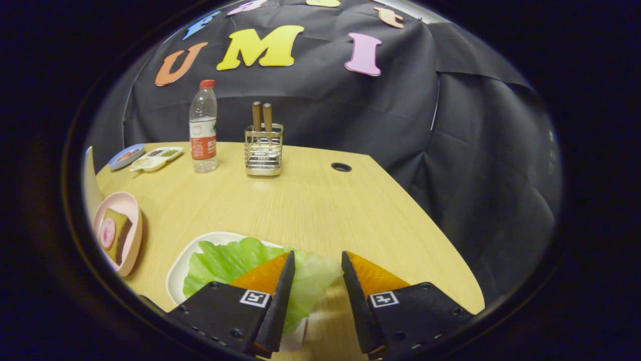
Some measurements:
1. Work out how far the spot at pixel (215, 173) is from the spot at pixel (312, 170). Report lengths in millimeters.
238
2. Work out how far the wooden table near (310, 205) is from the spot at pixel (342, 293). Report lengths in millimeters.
166
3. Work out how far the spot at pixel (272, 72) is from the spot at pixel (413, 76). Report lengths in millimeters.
653
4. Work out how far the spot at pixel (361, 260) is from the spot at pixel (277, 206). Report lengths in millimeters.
167
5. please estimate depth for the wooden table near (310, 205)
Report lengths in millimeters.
261
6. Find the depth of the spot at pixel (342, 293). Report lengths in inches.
5
